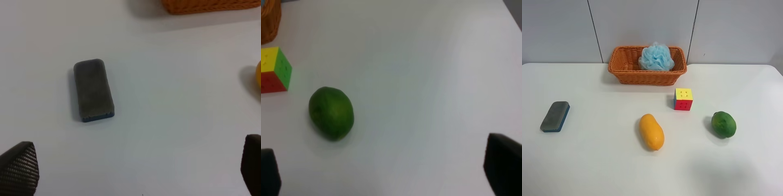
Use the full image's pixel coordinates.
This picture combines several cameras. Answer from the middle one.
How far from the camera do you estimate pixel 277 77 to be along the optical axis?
328mm

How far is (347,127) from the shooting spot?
0.296m

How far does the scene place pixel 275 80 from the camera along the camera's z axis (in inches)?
13.08

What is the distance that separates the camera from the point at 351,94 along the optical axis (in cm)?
35.4
